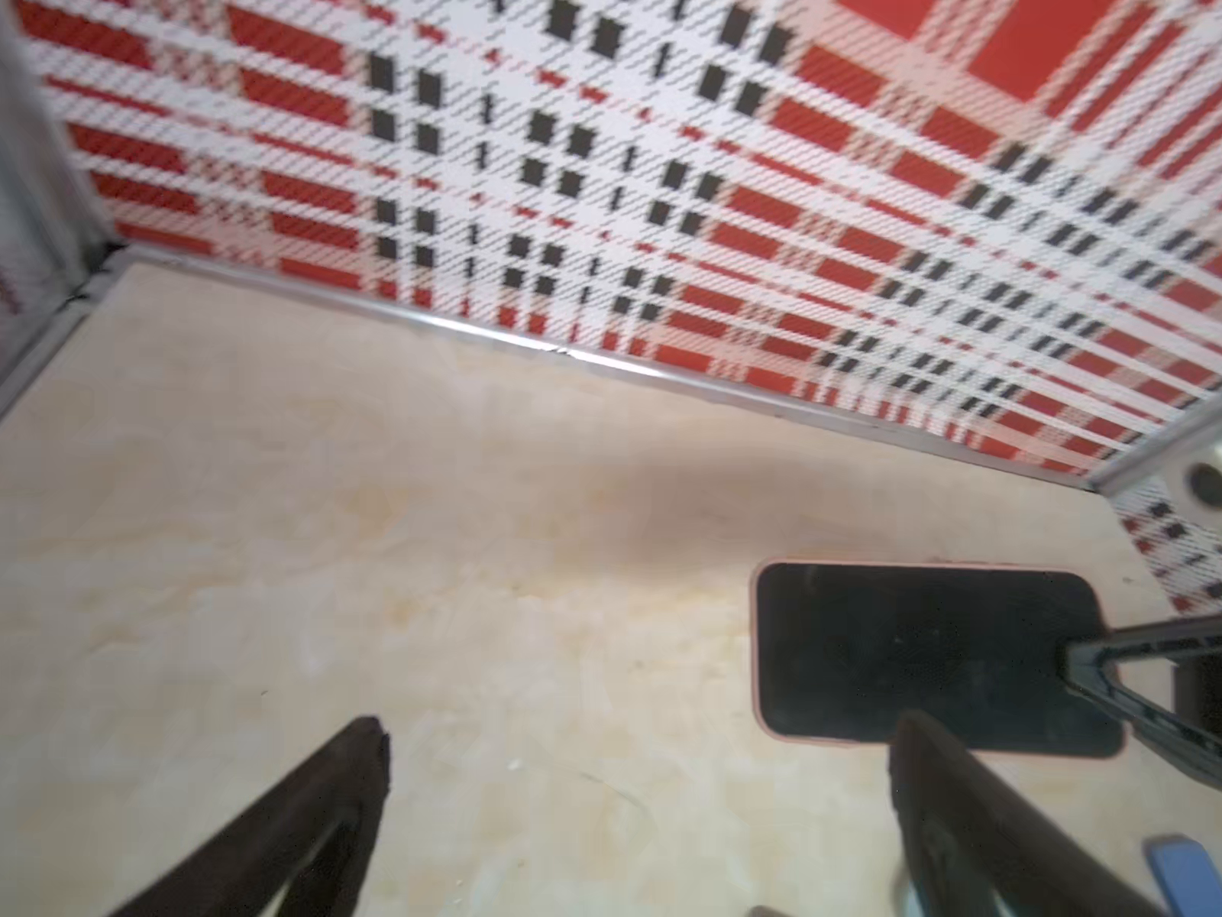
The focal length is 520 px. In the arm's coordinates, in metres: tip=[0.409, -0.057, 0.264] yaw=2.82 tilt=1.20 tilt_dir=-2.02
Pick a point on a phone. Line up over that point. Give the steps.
Phone: at (880, 641)
Going straight down, the gripper lands at: (487, 874)
Offset right in the picture ≈ 0.149 m
Offset up in the picture ≈ 0.072 m
Picture right, in the arm's axes = (cos(yaw), sin(yaw)) = (cos(2.82), sin(2.82)) = (-0.949, 0.316)
Picture up, in the arm's axes = (-sin(yaw), cos(yaw)) = (-0.316, -0.949)
Move = offset right · picture right + offset up · picture up = 0.149 · (-0.949, 0.316) + 0.072 · (-0.316, -0.949) = (-0.164, -0.021) m
Goal = tip + move = (0.409, -0.057) + (-0.164, -0.021) = (0.245, -0.078) m
Length of the move = √((-0.164)² + (-0.021)²) = 0.165 m
Lined up before the move (within 0.02 m)? 0.165 ≥ 0.02, so no
